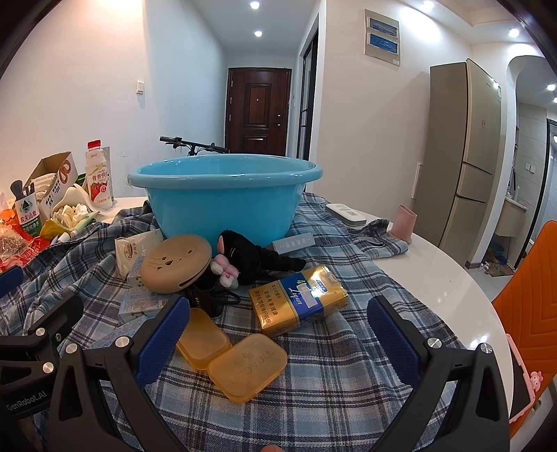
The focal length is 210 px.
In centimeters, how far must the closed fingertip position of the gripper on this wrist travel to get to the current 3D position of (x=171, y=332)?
6.9

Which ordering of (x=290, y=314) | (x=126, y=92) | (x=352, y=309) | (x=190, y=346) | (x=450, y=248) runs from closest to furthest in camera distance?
(x=190, y=346)
(x=290, y=314)
(x=352, y=309)
(x=126, y=92)
(x=450, y=248)

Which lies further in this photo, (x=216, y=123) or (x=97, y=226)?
(x=216, y=123)

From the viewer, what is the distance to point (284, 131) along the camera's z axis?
364.0 centimetres

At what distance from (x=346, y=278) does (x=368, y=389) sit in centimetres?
15.7

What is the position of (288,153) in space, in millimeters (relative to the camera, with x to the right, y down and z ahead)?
(180, -1452, 3648)

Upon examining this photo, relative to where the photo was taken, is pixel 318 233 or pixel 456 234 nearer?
pixel 318 233

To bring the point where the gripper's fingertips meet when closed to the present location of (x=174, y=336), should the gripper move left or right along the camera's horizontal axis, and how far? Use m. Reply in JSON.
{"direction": "left", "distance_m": 0.052}

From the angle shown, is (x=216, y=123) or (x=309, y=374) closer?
(x=309, y=374)

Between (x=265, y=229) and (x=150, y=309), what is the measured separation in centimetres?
16.5

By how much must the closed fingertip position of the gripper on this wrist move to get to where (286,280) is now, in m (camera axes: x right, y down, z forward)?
(0.007, 0.010, 0.087)

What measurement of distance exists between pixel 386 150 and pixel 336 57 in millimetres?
821

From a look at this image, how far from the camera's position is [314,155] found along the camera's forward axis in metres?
1.549

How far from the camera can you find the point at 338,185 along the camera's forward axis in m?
1.580

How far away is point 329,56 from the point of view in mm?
1105

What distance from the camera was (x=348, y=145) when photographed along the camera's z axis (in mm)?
1435

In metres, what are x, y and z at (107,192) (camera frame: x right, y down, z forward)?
(-0.453, -0.112, 0.423)

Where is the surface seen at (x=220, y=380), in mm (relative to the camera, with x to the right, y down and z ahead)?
(-42, 105, 124)

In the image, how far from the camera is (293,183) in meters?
0.225

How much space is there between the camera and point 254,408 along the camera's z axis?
120 mm

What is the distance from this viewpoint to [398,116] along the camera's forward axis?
129.8 cm

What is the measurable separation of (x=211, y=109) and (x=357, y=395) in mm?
3319

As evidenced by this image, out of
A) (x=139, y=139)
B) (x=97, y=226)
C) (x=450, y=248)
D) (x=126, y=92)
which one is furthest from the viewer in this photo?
(x=450, y=248)

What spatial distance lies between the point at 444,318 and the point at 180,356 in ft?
0.989

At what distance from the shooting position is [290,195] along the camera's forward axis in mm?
262

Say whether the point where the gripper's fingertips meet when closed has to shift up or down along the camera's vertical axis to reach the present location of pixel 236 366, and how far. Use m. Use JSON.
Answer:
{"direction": "down", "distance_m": 0.063}

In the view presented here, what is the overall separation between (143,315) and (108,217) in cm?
37.3
